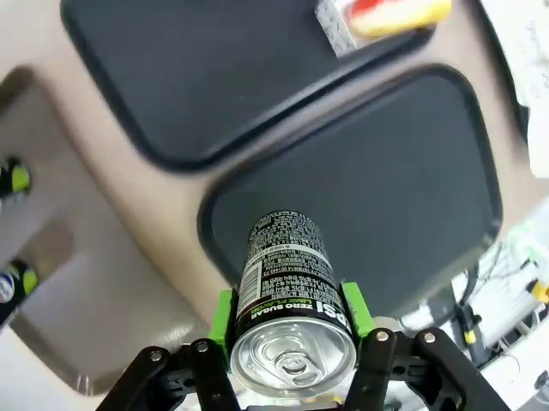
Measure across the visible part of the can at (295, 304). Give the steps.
Actual span: about 4.6 cm
Edges: (238, 298), (345, 311)
Span in the image = sqrt((345 - 238)^2 + (311 - 298)^2) = 108 px
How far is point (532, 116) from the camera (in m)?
0.259
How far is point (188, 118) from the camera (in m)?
0.269
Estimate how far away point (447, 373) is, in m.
0.082
